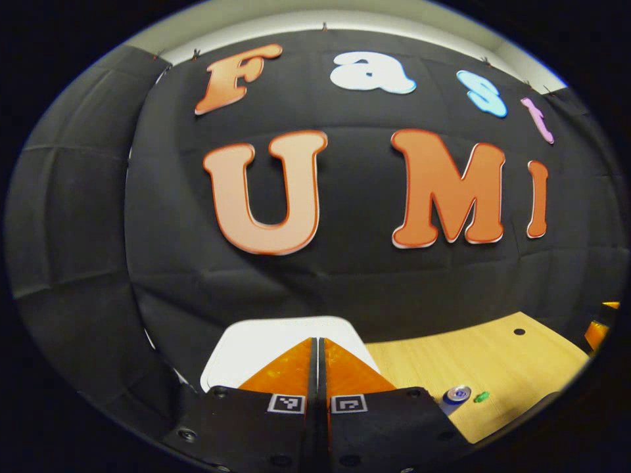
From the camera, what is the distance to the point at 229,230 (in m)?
0.535

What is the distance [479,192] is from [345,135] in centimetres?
39.9

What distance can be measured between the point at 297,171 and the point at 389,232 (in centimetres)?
28.1

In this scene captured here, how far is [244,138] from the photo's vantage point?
495mm

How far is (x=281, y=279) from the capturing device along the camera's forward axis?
55.9 centimetres

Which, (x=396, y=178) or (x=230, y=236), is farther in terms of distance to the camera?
(x=230, y=236)

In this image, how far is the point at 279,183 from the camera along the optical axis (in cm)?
50.8

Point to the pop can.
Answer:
(457, 395)

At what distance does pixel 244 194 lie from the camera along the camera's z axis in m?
0.519

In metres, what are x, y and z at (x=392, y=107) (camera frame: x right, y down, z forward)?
(0.202, -0.390, 0.432)

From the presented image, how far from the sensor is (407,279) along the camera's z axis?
53.2cm

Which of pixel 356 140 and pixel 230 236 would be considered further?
pixel 230 236

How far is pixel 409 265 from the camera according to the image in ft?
1.699

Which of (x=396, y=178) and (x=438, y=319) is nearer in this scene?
(x=396, y=178)

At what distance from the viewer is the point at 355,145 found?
1.500ft

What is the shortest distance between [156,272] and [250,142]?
0.532 m

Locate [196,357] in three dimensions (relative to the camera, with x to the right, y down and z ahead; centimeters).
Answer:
(-45.3, 51.8, 57.5)

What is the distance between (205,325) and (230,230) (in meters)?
0.389
